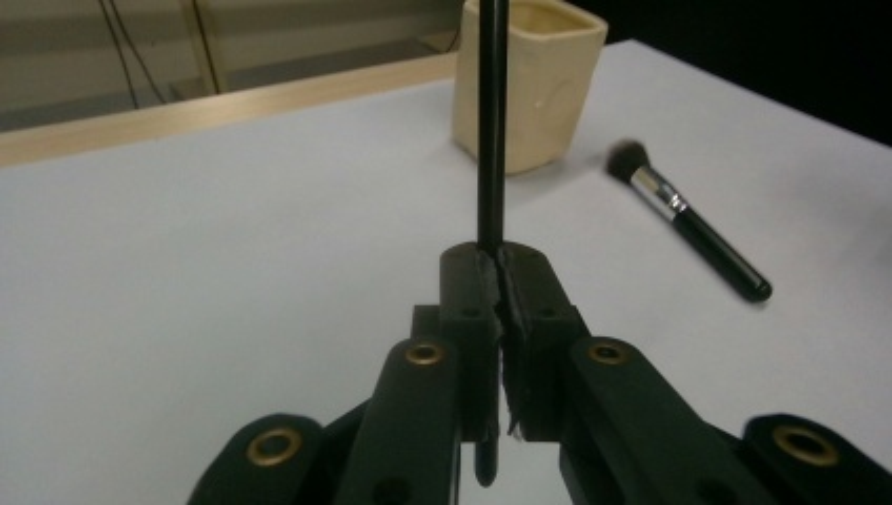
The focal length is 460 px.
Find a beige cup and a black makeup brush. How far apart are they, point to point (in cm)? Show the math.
Beige cup: at (537, 131), depth ≈ 32.8 cm
Black makeup brush: at (630, 167), depth ≈ 35.8 cm
Offset in the image plane ≈ 8.1 cm
Depth offset = 35.8 - 32.8 = 3.0 cm
Total distance = √(offset in the image plane² + depth offset²) = √(8.1² + 3.0²) = 8.6 cm
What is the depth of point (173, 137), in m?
0.35
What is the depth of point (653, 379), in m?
0.07
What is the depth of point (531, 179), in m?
0.36
